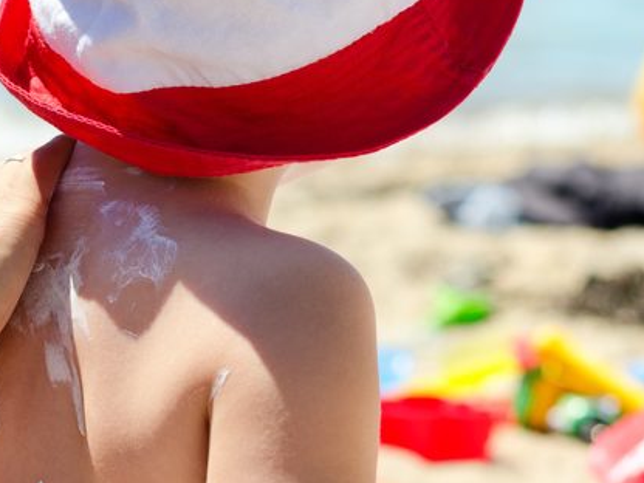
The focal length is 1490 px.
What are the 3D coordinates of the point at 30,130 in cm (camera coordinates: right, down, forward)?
(-171, -65, 866)

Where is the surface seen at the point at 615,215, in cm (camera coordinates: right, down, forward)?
(111, -10, 573)

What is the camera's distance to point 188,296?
1293mm

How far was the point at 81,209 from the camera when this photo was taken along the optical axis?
1.44m

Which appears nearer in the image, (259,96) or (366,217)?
(259,96)

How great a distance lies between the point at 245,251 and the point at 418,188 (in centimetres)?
521

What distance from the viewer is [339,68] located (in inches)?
52.2

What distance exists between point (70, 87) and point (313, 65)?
25 cm

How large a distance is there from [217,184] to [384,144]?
166 mm

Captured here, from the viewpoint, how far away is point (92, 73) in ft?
4.44

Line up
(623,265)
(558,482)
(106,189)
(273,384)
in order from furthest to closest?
(623,265) → (558,482) → (106,189) → (273,384)

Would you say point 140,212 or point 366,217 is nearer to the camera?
point 140,212

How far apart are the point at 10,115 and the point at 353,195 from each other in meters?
3.47

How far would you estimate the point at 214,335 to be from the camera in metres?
1.25

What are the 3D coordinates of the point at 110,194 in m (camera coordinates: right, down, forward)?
(-0.20, -0.05, 1.43)

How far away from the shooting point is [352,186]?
6404 millimetres

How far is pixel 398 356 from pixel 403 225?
1.63 metres

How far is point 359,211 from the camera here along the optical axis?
5.95 metres

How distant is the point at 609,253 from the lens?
210 inches

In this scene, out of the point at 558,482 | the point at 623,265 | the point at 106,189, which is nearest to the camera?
the point at 106,189

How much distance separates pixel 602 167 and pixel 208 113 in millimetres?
5141

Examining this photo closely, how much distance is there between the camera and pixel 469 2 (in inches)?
57.2

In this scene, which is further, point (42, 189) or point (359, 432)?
point (42, 189)
